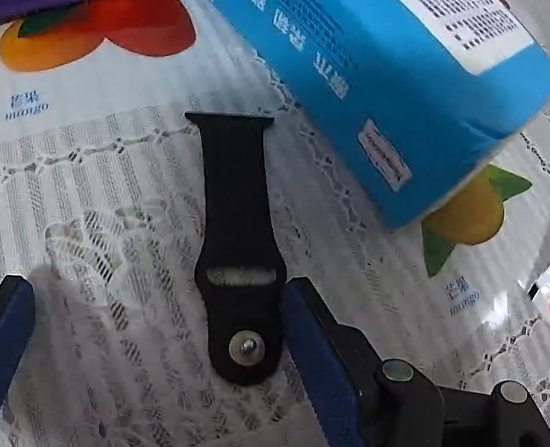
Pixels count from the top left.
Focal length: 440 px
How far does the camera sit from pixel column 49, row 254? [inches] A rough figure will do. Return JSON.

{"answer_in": 5}

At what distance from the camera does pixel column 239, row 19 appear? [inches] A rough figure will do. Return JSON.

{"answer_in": 6}

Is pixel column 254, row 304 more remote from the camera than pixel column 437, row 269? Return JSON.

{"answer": false}

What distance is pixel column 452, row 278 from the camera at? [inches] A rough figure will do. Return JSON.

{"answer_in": 6}

